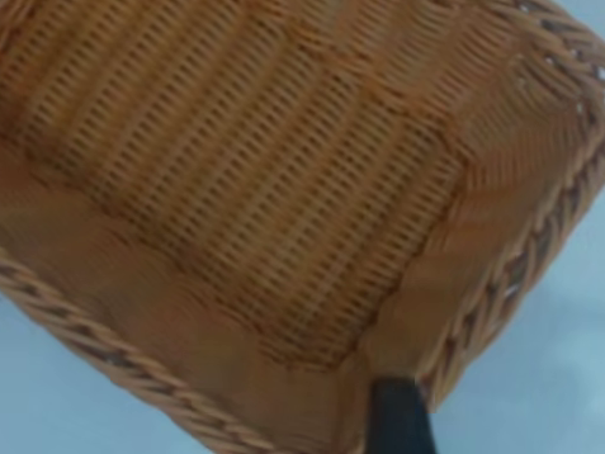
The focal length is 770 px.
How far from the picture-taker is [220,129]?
360 mm

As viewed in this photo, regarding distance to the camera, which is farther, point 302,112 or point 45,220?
point 302,112

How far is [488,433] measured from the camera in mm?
353

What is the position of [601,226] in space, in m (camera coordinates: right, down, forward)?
(0.137, 0.000, 0.364)

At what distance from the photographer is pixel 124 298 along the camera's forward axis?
12.03 inches

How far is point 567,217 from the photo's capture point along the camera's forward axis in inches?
10.51

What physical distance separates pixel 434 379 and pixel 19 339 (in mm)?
209

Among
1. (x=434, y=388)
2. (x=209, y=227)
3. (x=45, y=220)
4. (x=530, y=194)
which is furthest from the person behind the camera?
(x=209, y=227)

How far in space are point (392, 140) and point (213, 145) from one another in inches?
3.26

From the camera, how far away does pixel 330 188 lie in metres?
0.354

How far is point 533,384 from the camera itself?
355 millimetres

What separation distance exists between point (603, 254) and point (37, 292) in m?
0.249

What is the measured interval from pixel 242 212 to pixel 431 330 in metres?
0.116

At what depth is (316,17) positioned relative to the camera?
35.1 cm

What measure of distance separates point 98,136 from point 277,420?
0.164 metres

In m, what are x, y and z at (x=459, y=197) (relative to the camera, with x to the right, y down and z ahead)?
(0.071, -0.013, 0.352)

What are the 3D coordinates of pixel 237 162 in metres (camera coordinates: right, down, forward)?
(-0.030, -0.030, 0.358)

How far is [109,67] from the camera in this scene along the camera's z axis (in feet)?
1.199

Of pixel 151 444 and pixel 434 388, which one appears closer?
pixel 434 388

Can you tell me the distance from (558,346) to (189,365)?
173 mm

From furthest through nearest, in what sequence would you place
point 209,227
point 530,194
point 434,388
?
point 209,227, point 530,194, point 434,388

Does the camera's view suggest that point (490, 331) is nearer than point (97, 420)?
Yes

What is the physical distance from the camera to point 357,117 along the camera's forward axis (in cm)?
36.1
